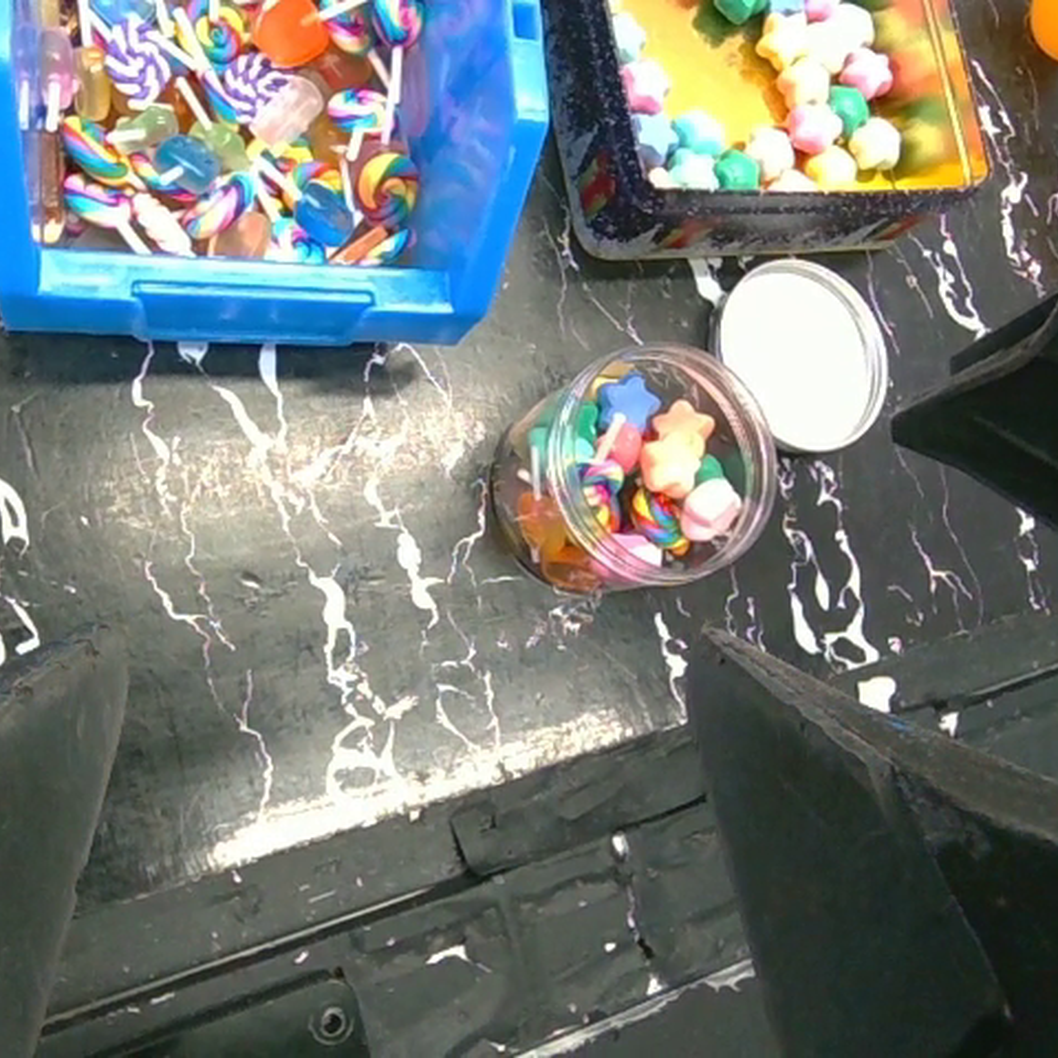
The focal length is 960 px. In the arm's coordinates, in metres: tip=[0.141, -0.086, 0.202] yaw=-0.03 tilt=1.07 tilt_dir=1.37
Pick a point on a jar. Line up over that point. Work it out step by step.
Jar: pixel (594, 530)
Going straight down, the gripper lands at: (243, 678)
Offset right in the image ≈ 0.111 m
Offset up in the image ≈ 0.050 m
Image right, in the arm's axes = (cos(yaw), sin(yaw)) = (cos(-0.03), sin(-0.03)) = (1.000, -0.030)
Image up, in the arm's axes = (-sin(yaw), cos(yaw)) = (0.030, 1.000)
Move = offset right × image right + offset up × image up = 0.111 × (1.000, -0.030) + 0.050 × (0.030, 1.000) = (0.113, 0.047) m
New position = tip + move = (0.141, -0.086) + (0.113, 0.047) = (0.254, -0.039) m
Distance to move = √(0.113² + 0.047²) = 0.122 m
Lined up before the move (within 0.02 m)? 0.122 ≥ 0.02, so no
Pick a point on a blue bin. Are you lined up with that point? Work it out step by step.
Blue bin: pixel (477, 109)
Going straight down, the gripper lands at: (243, 678)
Offset right in the image ≈ 0.052 m
Offset up in the image ≈ 0.169 m
Image right, in the arm's axes = (cos(yaw), sin(yaw)) = (cos(-0.03), sin(-0.03)) = (1.000, -0.030)
Image up, in the arm's axes = (-sin(yaw), cos(yaw)) = (0.030, 1.000)
Move = offset right × image right + offset up × image up = 0.052 × (1.000, -0.030) + 0.169 × (0.030, 1.000) = (0.057, 0.167) m
New position = tip + move = (0.141, -0.086) + (0.057, 0.167) = (0.198, 0.081) m
Distance to move = √(0.057² + 0.167²) = 0.176 m
Lined up (within 0.02 m)? 0.176 ≥ 0.02, so no
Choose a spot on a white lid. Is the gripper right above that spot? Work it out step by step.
White lid: pixel (801, 347)
Going straight down, the gripper lands at: (243, 678)
Offset right in the image ≈ 0.237 m
Offset up in the image ≈ 0.146 m
Image right, in the arm's axes = (cos(yaw), sin(yaw)) = (cos(-0.03), sin(-0.03)) = (1.000, -0.030)
Image up, in the arm's axes = (-sin(yaw), cos(yaw)) = (0.030, 1.000)
Move = offset right × image right + offset up × image up = 0.237 × (1.000, -0.030) + 0.146 × (0.030, 1.000) = (0.241, 0.139) m
New position = tip + move = (0.141, -0.086) + (0.241, 0.139) = (0.382, 0.053) m
Distance to move = √(0.241² + 0.139²) = 0.278 m
Lined up (within 0.02 m)? 0.278 ≥ 0.02, so no
